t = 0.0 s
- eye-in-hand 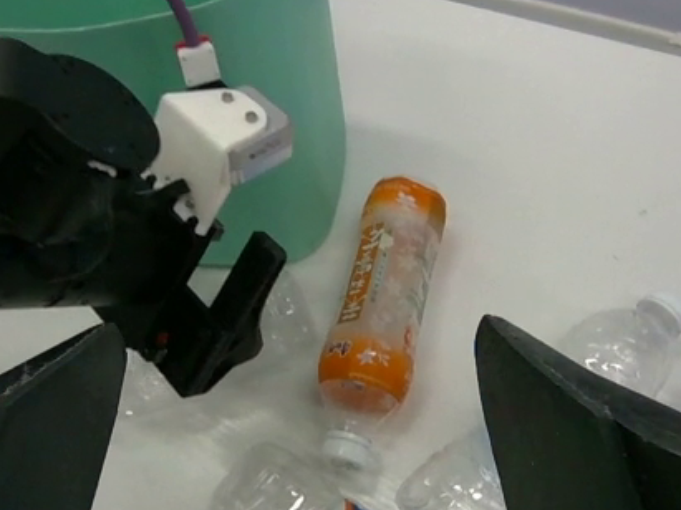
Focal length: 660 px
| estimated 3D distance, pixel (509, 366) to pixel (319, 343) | 15.1 in. |
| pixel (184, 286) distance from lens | 13.7 in. |
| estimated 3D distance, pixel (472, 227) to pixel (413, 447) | 7.5 in. |
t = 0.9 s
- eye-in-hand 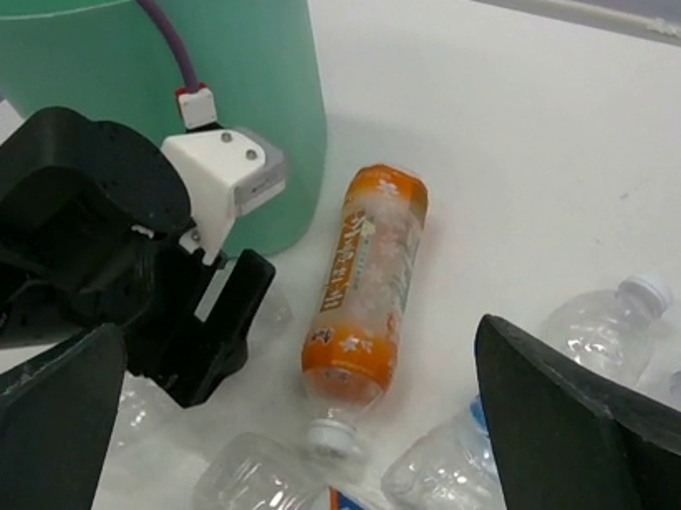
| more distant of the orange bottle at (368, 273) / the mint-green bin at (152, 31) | The orange bottle. |
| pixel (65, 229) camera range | 10.0 in. |
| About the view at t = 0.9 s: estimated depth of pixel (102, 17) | 13.4 in. |
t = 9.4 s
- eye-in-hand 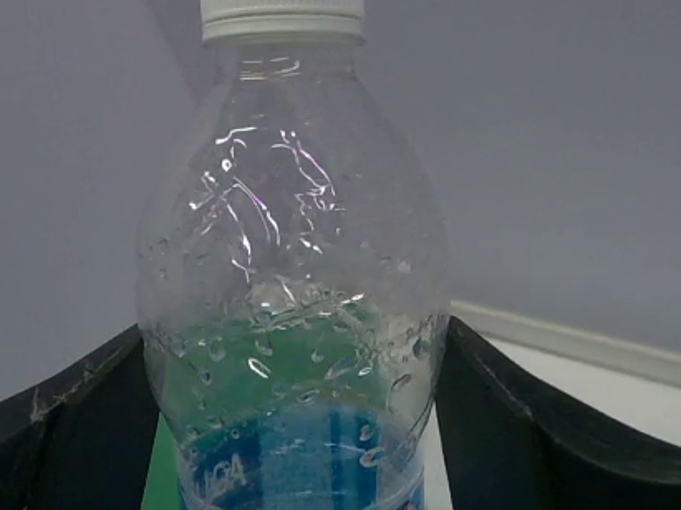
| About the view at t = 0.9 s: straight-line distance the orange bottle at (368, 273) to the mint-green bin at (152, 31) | 8.1 in. |
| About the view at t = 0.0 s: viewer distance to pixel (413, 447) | 17.6 in. |
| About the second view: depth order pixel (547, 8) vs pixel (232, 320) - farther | Pixel (547, 8). |
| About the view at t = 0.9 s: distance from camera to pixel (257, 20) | 14.8 in. |
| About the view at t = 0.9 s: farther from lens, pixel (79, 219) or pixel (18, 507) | Pixel (79, 219). |
